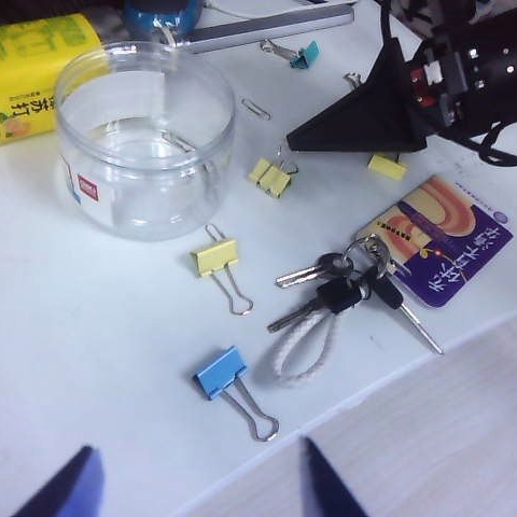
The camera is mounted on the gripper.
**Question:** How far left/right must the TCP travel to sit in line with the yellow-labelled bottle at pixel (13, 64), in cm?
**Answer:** 12.7 cm to the left

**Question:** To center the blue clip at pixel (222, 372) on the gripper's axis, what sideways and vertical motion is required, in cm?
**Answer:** 0.5 cm to the left, then 9.2 cm down

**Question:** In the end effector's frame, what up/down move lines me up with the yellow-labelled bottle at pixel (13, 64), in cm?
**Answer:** 4.1 cm up

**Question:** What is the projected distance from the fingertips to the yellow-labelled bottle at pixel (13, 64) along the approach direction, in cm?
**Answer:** 23.5 cm

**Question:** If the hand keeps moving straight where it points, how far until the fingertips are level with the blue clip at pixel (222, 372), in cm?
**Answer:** 12.5 cm

